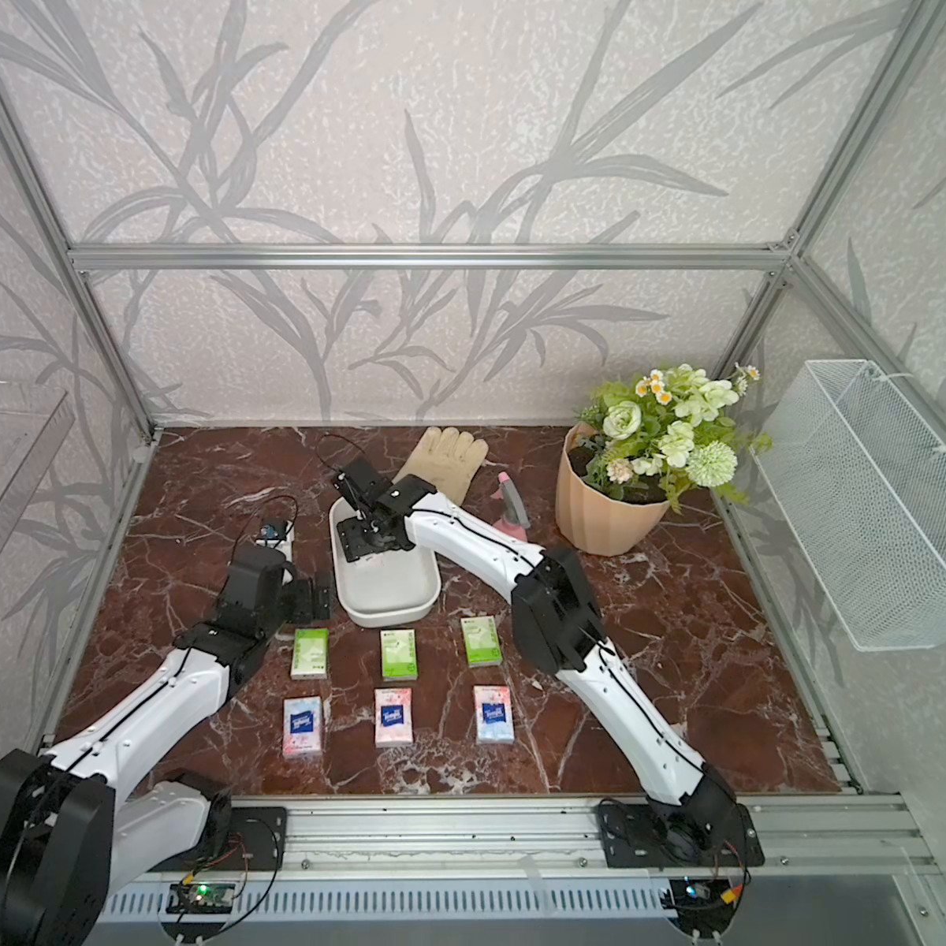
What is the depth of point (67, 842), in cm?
40.1
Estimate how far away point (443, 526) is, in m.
0.72
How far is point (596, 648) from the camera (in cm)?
66.1
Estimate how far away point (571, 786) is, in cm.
79.5
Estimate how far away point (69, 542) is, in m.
1.01
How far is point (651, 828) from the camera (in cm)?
75.0
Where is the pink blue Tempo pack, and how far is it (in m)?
(303, 716), 0.824 m
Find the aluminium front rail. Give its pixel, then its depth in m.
(407, 840), 0.761 m
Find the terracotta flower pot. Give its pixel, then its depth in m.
(606, 525), 0.924 m
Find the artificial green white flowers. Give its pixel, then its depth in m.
(628, 443), 0.839 m
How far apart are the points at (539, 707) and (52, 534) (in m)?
0.82
